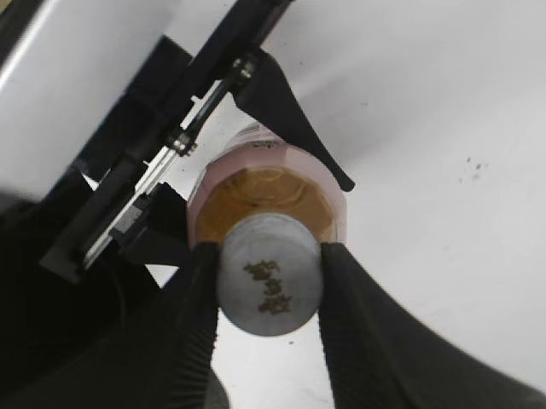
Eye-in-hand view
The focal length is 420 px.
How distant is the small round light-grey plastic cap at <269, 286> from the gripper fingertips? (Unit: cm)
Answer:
Roughly 1.1 cm
